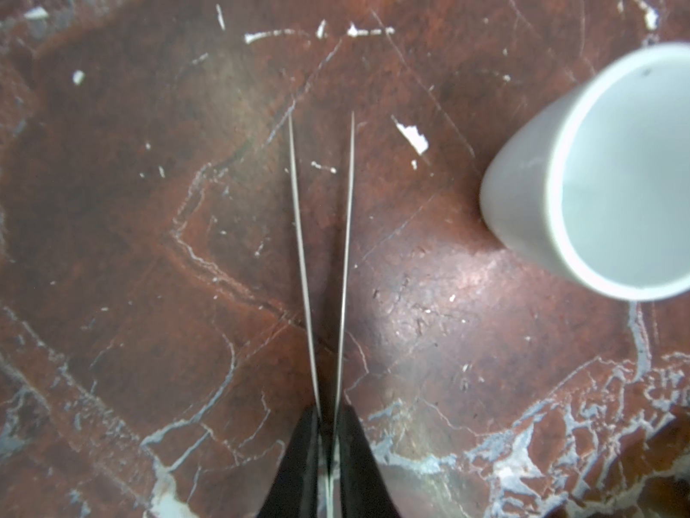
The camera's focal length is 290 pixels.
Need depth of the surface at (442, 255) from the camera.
96 millimeters

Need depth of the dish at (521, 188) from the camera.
67 millimeters

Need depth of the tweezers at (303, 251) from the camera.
90 millimeters

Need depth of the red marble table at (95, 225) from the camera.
82 millimeters

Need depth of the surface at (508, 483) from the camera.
110 millimeters

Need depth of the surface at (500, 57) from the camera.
91 millimeters

